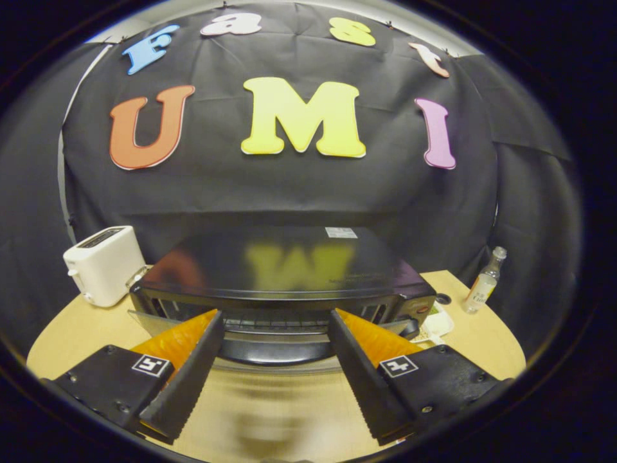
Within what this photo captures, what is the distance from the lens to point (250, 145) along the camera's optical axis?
0.513 m

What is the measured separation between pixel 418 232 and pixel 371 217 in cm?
21.0

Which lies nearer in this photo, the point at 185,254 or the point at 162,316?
the point at 162,316

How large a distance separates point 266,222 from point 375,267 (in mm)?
396

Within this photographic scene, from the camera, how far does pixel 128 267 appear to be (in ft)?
1.177

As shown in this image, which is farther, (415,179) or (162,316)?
(415,179)

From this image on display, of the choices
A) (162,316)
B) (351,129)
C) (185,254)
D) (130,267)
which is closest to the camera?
(162,316)

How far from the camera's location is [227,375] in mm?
221

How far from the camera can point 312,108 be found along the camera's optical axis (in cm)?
51.3

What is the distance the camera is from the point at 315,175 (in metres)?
0.564

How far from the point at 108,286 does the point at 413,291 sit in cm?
55.7

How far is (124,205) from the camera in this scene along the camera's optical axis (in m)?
0.452

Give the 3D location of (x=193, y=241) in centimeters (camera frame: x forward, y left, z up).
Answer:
(28.2, 17.4, -1.7)

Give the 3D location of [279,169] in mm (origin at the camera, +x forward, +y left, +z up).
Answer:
(544, 75, 197)

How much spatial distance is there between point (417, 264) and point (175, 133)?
0.962 m

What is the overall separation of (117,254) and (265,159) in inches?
18.92

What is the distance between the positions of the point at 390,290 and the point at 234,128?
576mm

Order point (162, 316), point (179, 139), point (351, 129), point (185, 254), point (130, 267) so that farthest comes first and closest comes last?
1. point (351, 129)
2. point (179, 139)
3. point (130, 267)
4. point (185, 254)
5. point (162, 316)

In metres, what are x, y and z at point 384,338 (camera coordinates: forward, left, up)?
(0.101, -0.047, -0.071)

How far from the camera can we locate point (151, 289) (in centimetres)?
14.8

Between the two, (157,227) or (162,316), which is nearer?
(162,316)

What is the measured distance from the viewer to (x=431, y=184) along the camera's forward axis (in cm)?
61.0

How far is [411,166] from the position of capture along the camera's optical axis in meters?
0.583
